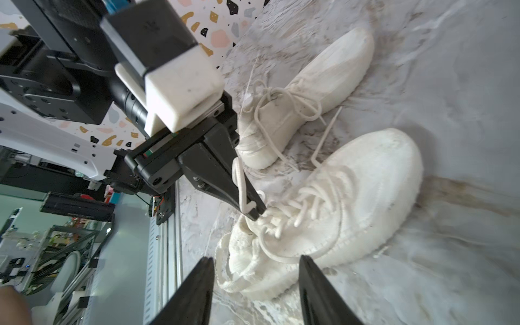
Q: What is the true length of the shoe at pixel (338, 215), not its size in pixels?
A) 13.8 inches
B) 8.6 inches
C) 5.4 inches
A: B)
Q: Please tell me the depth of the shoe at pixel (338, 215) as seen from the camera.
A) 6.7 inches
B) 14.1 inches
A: A)
